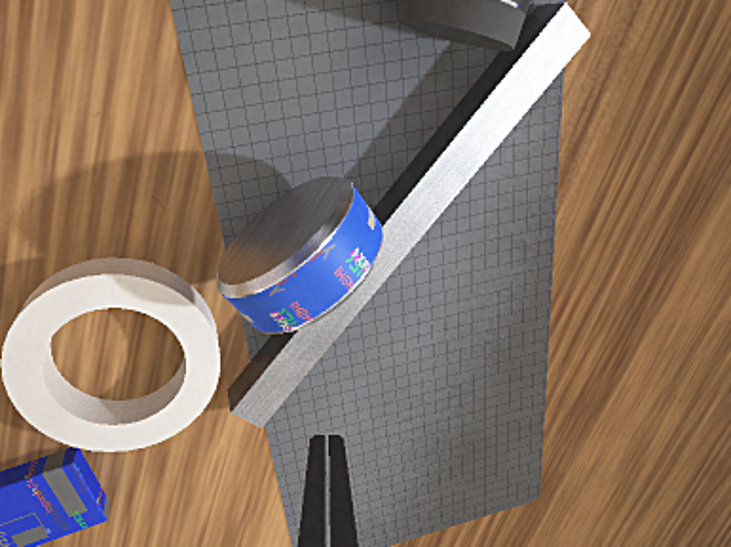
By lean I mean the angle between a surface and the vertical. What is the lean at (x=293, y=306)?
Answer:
70 deg
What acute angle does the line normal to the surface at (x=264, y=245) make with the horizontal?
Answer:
0 deg
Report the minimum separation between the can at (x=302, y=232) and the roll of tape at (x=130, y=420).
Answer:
2.4 centimeters
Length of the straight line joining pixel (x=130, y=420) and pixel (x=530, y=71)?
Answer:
29.8 centimeters
